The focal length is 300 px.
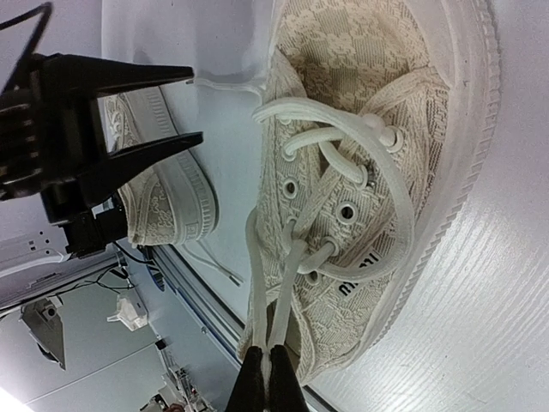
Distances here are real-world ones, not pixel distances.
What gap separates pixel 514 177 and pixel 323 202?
0.086 metres

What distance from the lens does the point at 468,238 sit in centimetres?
12.0

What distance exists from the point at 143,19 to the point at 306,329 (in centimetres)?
38.2

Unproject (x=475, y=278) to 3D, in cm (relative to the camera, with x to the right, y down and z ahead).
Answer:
(10.5, 3.6, 12.2)

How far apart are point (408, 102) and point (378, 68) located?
0.086 feet

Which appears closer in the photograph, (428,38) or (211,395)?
(428,38)

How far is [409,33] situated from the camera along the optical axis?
0.072 metres

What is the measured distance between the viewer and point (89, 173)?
141 mm

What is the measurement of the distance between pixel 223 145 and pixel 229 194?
0.045 m

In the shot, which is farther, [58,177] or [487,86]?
[58,177]

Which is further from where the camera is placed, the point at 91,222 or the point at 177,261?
the point at 91,222

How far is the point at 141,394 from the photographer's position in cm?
163.0

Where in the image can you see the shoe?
[386,112]

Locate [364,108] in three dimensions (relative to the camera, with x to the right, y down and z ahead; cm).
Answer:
(3.2, -3.3, 9.1)

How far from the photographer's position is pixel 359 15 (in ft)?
0.286

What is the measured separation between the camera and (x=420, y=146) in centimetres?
8.5

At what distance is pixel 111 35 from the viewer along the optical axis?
407 millimetres

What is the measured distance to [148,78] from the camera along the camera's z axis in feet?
0.485
